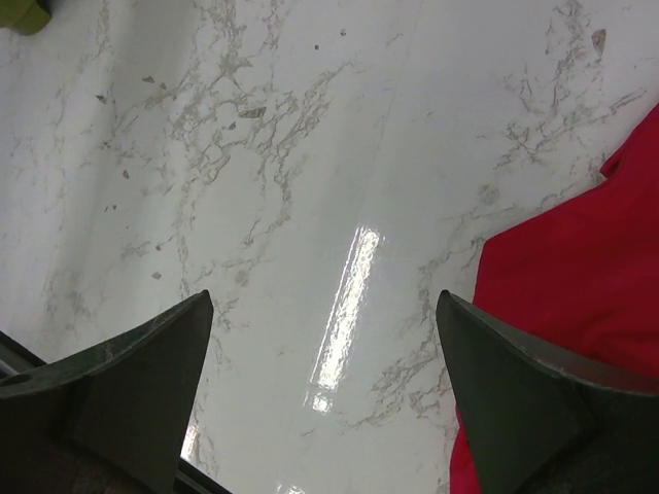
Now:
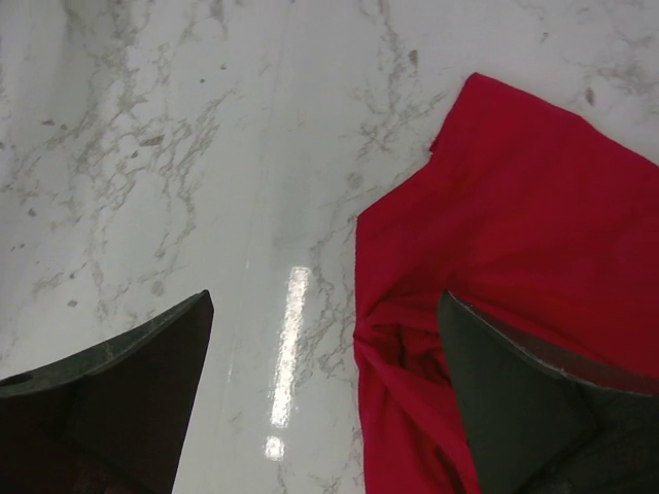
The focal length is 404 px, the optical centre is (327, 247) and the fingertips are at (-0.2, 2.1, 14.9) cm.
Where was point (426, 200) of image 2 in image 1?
[586, 237]
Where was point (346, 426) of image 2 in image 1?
[431, 475]
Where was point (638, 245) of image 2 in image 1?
out of view
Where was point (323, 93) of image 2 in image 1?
[464, 77]
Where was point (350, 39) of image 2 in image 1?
[512, 8]
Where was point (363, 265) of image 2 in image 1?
[484, 300]
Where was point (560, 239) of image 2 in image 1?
out of view
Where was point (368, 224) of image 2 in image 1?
[498, 253]
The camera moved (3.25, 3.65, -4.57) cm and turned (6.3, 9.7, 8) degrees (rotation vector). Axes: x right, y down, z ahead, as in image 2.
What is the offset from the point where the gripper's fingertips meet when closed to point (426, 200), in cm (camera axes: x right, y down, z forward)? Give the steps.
Match in image 1: (586, 237)
Lens distortion: small
Without the rotation = (586, 237) rotated by (-6.3, -9.7, -8) degrees = (498, 252)
Disparity in x = 498 − 426 = 72 px
Pixels from centre = 498 − 327 = 171 px
Depth = (focal length × move right − pixels from centre × move ahead) / disparity = (404 × 3.25 − 171 × (-4.57)) / 72 = (1313 − (-781.47)) / 72 = 2094.47 / 72 = 29.1 cm
Right of the camera = (x − centre x) × depth / focal length = (426 − 327) × 29.1 / 404 = 7.1 cm
Down from the camera = (y − centre y) × depth / focal length = (200 − 247) × 29.1 / 404 = -3.4 cm
Offset = (right, down, depth) − fingertips = (7.1, -3.4, 29.1) − (-0.2, 2.1, 14.9) = (7.3, -5.5, 14.2) cm
Would closing now pinch that exact spot? no
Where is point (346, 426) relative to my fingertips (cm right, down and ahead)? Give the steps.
Match in image 1: (431, 475)
Lens distortion: small
Without the rotation = (431, 475) rotated by (-6.3, -9.7, -8) degrees = (400, 515)
Disparity in y = 515 − 426 = 89 px
Pixels from centre = 515 − 247 = 268 px
Depth = (focal length × move down − pixels from centre × move ahead) / disparity = (404 × 3.65 − 268 × (-4.57)) / 89 = (1474.6 − (-1224.76)) / 89 = 2699.36 / 89 = 30.3 cm
Right of the camera = (x − centre x) × depth / focal length = (346 − 327) × 30.3 / 404 = 1.4 cm
Down from the camera = (y − centre y) × depth / focal length = (426 − 247) × 30.3 / 404 = 13.4 cm
Offset = (right, down, depth) − fingertips = (1.4, 13.4, 30.3) − (-0.2, 2.1, 14.9) = (1.6, 11.3, 15.4) cm
Would closing now pinch that exact spot? no
